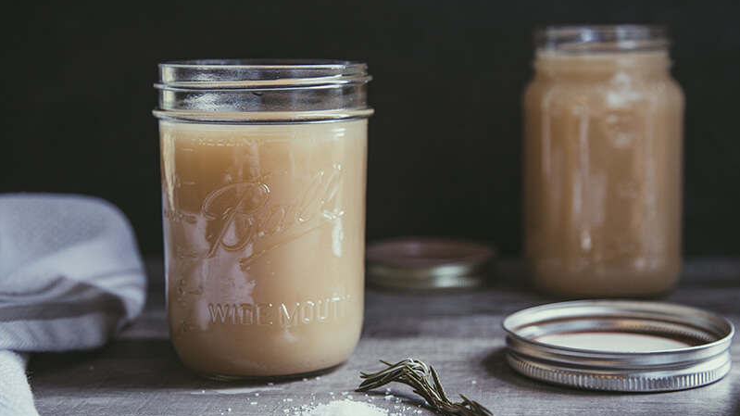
real length of the metal canning lid at (x=620, y=345) = 90 mm
the glass mason jar at (x=264, y=214)_width = 77 mm
the second glass jar at (x=604, y=162) width (real) = 74 mm
camera range to the second glass jar at (x=604, y=162) = 716 mm
depth at the glass mason jar at (x=264, y=214) = 577 mm
the second glass jar at (x=604, y=162) size along longest axis = 129 mm
